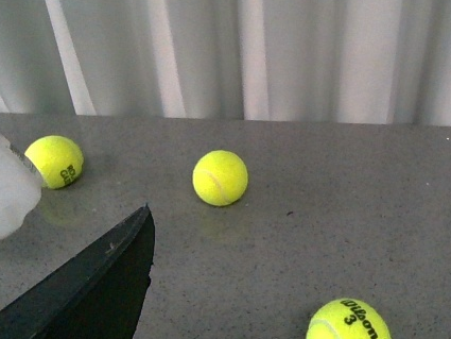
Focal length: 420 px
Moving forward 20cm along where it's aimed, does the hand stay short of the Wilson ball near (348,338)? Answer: Nope
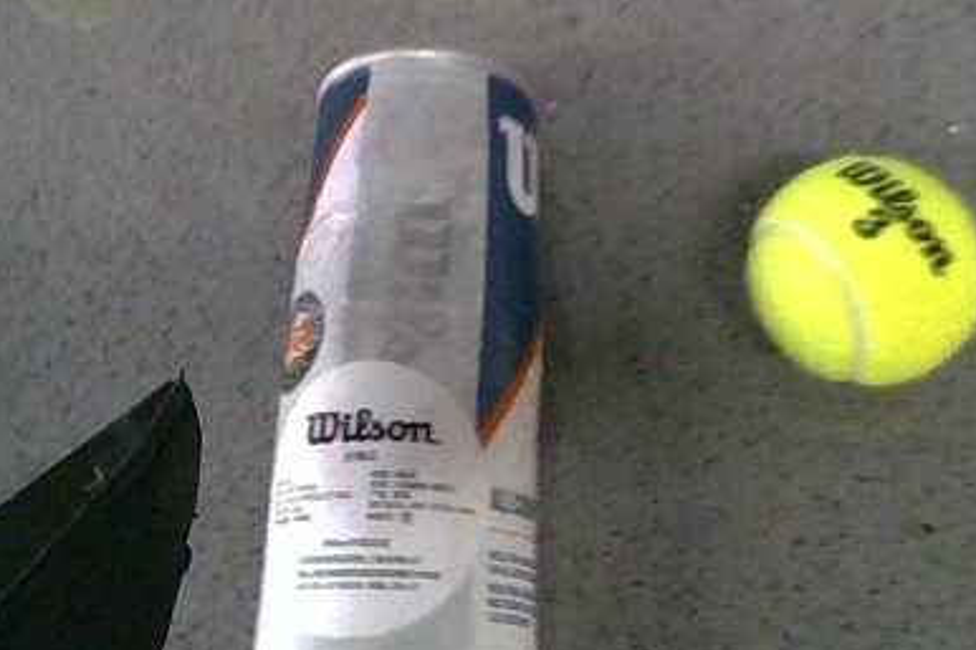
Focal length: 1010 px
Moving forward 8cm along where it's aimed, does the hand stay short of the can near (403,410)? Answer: Yep
